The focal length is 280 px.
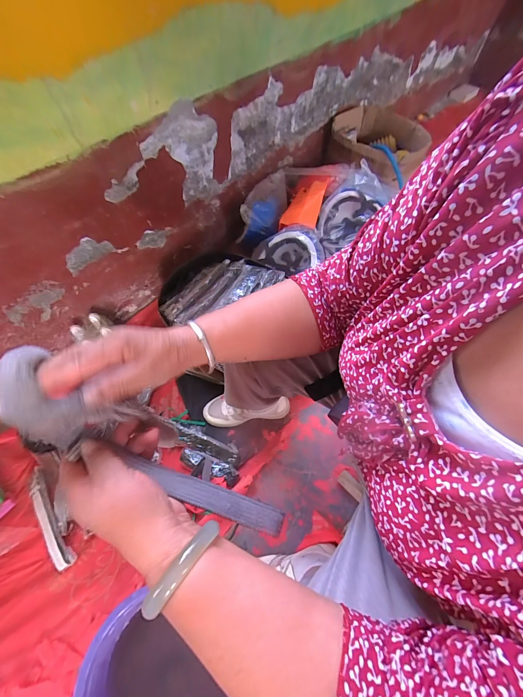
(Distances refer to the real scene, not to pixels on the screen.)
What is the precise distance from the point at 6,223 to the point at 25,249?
0.069 m

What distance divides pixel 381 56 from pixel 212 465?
1.684 m

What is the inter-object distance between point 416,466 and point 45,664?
35.01 inches

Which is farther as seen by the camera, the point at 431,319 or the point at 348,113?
the point at 348,113

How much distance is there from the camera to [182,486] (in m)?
0.260

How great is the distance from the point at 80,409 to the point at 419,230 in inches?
11.79

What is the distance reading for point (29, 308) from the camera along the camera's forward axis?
0.764 metres

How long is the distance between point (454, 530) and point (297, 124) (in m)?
1.301

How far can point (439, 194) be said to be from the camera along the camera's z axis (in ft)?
0.626

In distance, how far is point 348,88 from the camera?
1.140 meters

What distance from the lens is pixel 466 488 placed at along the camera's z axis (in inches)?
7.14

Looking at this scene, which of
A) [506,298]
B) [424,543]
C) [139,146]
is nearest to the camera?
[506,298]

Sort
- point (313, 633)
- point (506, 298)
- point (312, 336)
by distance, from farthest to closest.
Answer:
point (312, 336), point (313, 633), point (506, 298)

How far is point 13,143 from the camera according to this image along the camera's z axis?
0.564 metres

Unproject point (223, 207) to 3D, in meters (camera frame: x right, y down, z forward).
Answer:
(-0.137, -0.518, 1.023)

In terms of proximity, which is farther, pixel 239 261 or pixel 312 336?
pixel 239 261

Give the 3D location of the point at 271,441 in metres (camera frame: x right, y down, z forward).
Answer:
(0.028, 0.262, 0.786)

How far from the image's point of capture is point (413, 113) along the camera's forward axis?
161.1 cm

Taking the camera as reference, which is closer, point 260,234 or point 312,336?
point 312,336

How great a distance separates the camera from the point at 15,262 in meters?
0.678

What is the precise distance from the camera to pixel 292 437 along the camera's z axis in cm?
79.9

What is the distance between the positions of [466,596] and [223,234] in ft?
3.662

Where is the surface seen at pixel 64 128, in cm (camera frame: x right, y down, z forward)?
(-42.7, -47.8, 60.6)
